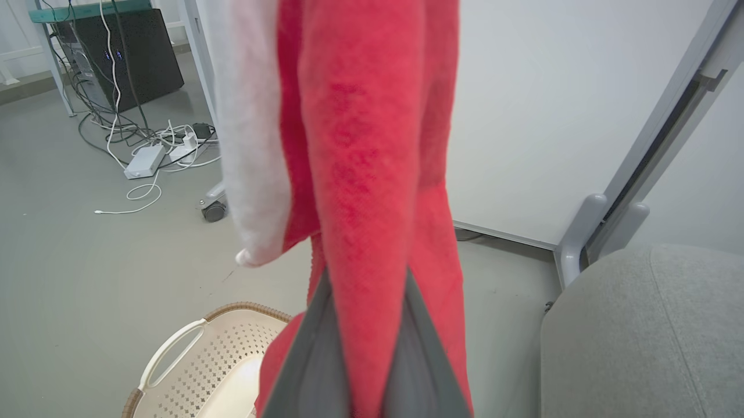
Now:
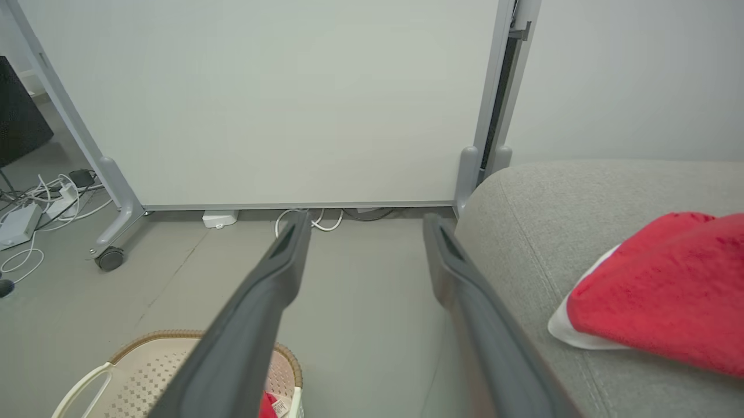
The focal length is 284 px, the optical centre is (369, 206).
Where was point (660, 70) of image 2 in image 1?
out of view
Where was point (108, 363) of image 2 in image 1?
[203, 320]
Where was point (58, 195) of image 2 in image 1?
[181, 141]
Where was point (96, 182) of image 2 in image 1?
[213, 137]
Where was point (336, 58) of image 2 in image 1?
[475, 71]
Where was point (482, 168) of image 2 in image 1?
[604, 220]
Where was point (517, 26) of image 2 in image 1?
[706, 71]
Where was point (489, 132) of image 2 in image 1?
[627, 183]
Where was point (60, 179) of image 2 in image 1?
[185, 127]
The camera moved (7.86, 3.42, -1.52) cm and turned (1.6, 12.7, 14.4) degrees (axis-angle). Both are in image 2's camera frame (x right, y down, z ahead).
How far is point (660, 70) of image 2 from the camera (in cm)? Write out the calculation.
Match in image 1: out of view, so can't triangulate
Depth: about 54.9 cm
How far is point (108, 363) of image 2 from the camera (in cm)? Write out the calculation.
Match in image 1: (203, 320)
Lens distortion: too large to triangulate
Depth: about 37.7 cm
